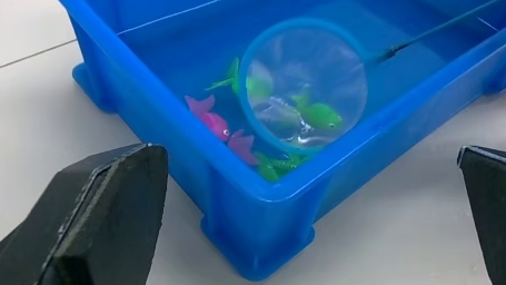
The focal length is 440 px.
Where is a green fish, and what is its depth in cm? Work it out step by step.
Position in the image: (321, 116)
Opposite edges: (294, 97), (336, 127)
Apparent size = √((336 - 294)² + (127 - 97)²) = 52 px
Physical size ≈ 3.0 cm
Distance from the camera = focal length · physical size / apparent size = 440 · 3.0 / 52 = 25.4 cm
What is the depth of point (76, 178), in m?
0.069
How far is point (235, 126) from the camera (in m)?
0.260
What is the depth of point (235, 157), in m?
0.174
